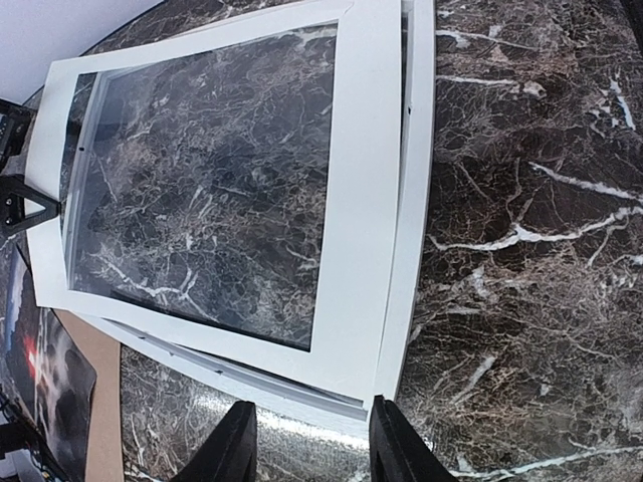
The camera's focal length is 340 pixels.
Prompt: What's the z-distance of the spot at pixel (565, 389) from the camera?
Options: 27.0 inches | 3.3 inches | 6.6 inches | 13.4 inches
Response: 6.6 inches

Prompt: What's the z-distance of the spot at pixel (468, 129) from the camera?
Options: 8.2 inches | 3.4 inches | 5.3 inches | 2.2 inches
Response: 8.2 inches

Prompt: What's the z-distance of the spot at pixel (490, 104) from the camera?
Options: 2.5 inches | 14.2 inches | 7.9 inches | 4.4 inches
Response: 7.9 inches

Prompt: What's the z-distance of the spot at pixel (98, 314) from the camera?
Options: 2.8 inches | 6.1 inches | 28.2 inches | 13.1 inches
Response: 13.1 inches

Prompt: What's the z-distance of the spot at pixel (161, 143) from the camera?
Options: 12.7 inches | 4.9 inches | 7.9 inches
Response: 12.7 inches

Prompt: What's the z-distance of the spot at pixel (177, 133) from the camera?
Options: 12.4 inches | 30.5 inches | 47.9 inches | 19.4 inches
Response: 12.4 inches

